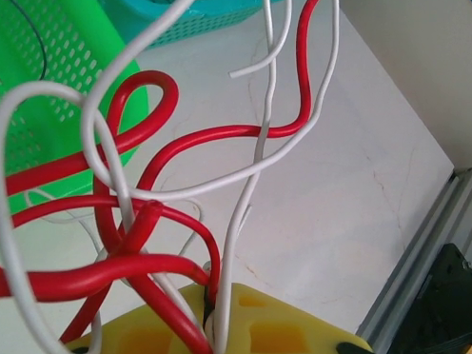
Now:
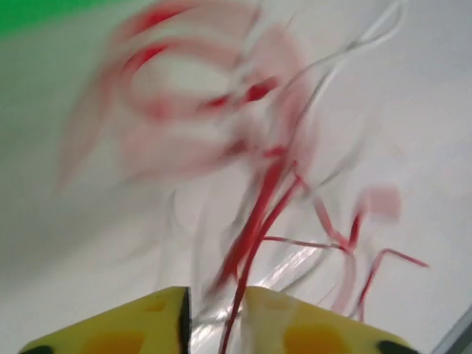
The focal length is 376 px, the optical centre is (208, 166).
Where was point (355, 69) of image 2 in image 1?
[213, 215]
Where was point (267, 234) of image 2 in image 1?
hidden
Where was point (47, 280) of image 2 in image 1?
out of view
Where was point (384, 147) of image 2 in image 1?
[241, 269]
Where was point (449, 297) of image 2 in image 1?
out of view
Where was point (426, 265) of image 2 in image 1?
out of view
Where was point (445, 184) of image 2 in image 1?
[292, 289]
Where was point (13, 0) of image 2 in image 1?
out of view
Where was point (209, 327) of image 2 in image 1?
out of view
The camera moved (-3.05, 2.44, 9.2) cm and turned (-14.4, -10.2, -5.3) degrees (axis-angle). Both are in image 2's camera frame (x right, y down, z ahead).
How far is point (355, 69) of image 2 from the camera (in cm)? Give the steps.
Match in image 1: (213, 215)
Lens distortion: small
Corrected for the turn = (213, 215) rotated by (14.4, 10.2, 5.3) degrees = (281, 123)
Parallax in x = 281 − 355 = -74 px
Pixels from centre = 281 − 208 = 73 px
Depth = (focal length × move right − pixels from centre × move ahead) ÷ parallax = (376 × (-3.05) − 73 × 9.2) ÷ (-74) = (-1146.8 − 671.6) ÷ (-74) = -1818.4 ÷ (-74) = 24.6 cm
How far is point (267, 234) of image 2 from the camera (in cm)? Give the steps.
Match in image 1: hidden, so can't triangulate
Depth ≈ 20.4 cm
